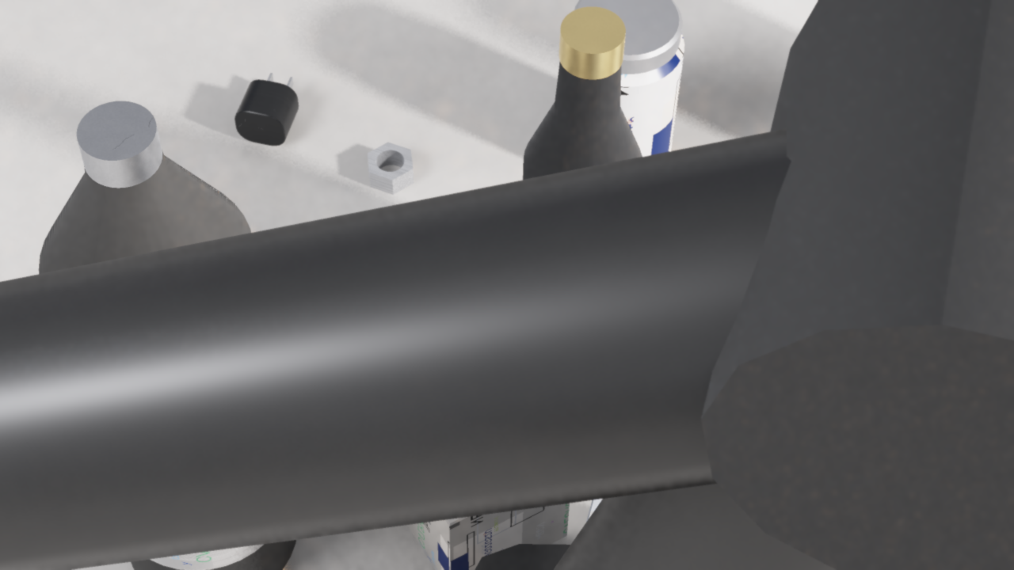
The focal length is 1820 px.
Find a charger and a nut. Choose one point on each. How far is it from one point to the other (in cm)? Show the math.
Charger: pixel (267, 112), depth ≈ 107.1 cm
Nut: pixel (387, 158), depth ≈ 108.0 cm
Gap in the image plane ≈ 7.5 cm
Depth gap = 108.0 − 107.1 = 0.9 cm
Straight-line distance = √(gap in the image plane² + depth gap²) = √(7.5² + 0.9²) = 7.6 cm
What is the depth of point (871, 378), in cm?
37.7
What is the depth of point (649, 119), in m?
1.027
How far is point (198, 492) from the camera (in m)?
0.461
